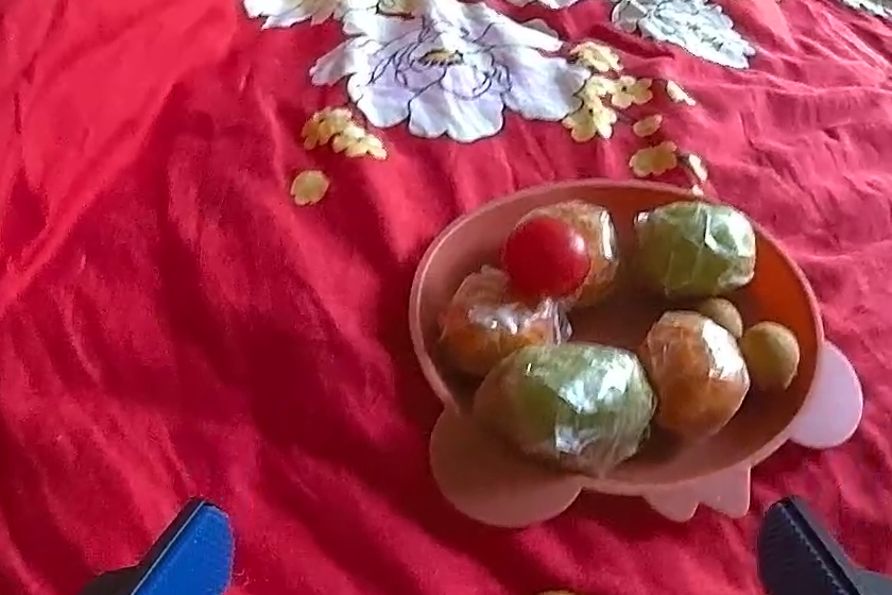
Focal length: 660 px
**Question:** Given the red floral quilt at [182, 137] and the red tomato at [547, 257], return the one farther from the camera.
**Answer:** the red floral quilt

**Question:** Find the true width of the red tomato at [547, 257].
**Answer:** 1.1 inches

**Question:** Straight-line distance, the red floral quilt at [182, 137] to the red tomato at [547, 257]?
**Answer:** 7.9 inches

